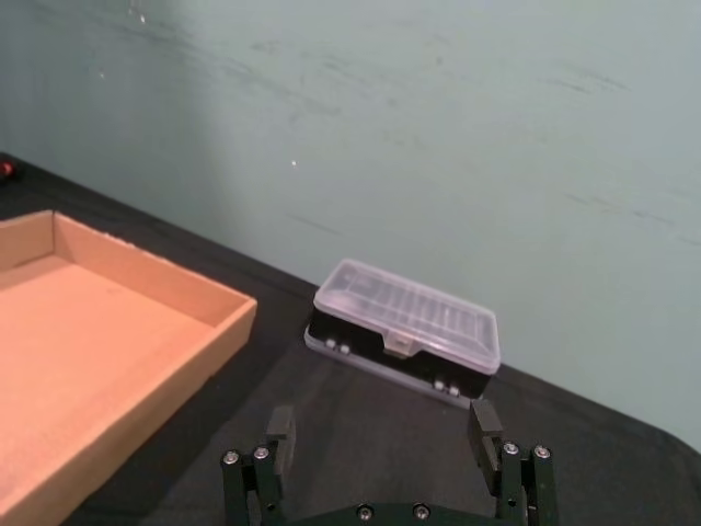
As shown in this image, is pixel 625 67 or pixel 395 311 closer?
pixel 395 311

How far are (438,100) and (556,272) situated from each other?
0.303 meters

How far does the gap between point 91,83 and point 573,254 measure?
88.0 centimetres

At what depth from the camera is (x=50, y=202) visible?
17.97 inches

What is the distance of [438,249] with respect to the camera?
0.680m

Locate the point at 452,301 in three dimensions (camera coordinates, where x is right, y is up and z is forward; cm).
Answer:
(9.5, -3.5, 39.9)

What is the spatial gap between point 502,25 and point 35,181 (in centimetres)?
59.6

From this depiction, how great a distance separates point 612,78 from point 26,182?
0.703 m

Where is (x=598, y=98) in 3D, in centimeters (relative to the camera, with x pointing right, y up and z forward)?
(31.5, 21.0, 54.1)

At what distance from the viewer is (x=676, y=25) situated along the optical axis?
494mm

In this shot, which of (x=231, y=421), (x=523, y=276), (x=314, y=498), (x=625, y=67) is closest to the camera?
(x=314, y=498)

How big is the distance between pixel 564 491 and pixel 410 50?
54.7cm

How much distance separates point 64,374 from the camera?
0.268 meters

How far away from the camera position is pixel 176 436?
254 millimetres

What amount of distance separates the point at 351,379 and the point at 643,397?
1.812 ft

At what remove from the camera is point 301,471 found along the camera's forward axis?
257 mm

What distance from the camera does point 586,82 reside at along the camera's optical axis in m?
0.540

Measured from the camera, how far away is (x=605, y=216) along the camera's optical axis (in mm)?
584

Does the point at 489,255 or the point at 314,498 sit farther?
the point at 489,255

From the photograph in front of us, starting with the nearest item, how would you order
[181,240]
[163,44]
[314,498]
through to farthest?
1. [314,498]
2. [181,240]
3. [163,44]

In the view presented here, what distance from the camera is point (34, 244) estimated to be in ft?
1.157

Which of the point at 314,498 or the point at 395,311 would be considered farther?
the point at 395,311

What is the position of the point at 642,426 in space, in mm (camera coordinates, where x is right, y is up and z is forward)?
(270, -150, 395)
